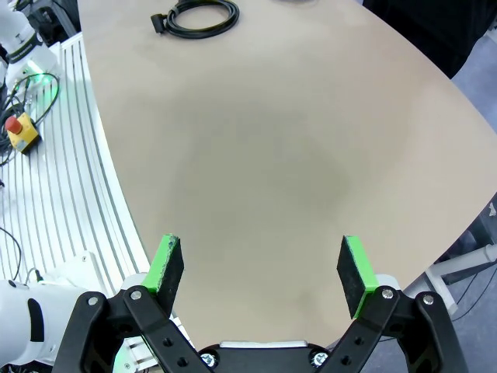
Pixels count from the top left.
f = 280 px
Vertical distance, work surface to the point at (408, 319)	0.22 metres.
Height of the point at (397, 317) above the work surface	0.22 metres.
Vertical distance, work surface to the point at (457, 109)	0.00 metres.
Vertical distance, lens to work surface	0.32 metres.
